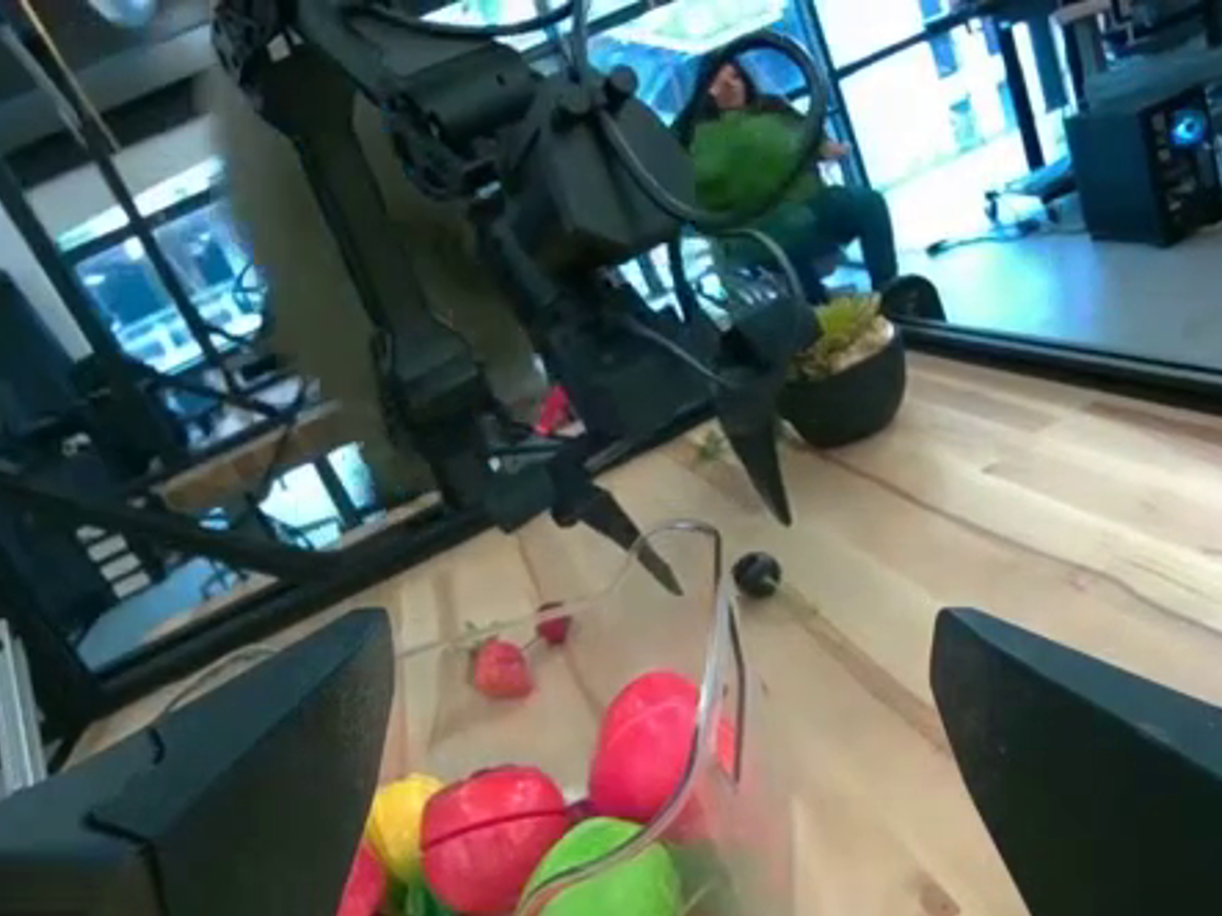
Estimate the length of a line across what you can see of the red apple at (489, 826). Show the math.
True span ≈ 5.4 cm
Endpoints: (440, 899), (531, 767)
Apparent span = √((531 − 440)² + (899 − 767)²) = 160 px
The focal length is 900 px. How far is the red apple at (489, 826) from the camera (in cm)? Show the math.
Distance = focal length × true span / apparent span = 900 × 5.4 / 160 = 30.4 cm
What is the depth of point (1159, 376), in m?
0.483
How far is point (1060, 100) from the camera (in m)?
3.745
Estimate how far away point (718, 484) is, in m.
0.634
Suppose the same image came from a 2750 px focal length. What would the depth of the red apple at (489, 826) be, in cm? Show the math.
Distance = focal length × true span / apparent span = 2750 × 5.4 / 160 = 92.8 cm
